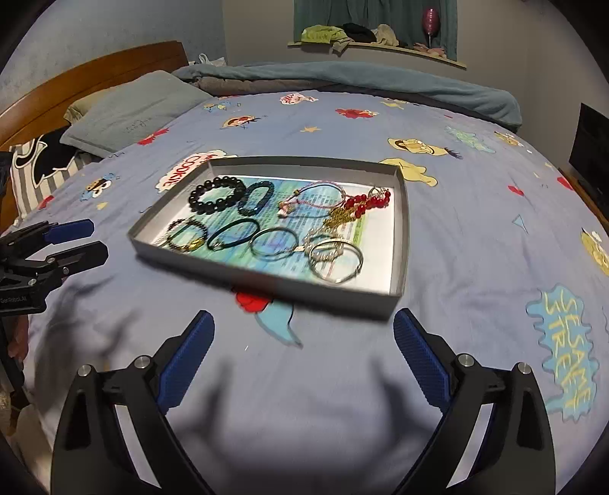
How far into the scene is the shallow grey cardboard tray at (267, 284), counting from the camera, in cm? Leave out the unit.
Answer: 17.9
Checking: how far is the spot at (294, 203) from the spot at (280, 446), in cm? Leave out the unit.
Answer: 24.9
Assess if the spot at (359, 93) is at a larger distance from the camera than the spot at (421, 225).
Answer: yes
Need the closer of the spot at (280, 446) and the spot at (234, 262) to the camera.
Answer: spot at (280, 446)
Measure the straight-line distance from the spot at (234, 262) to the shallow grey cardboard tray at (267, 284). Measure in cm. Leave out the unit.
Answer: 6.1
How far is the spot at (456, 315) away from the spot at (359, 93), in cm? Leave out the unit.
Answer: 104.4
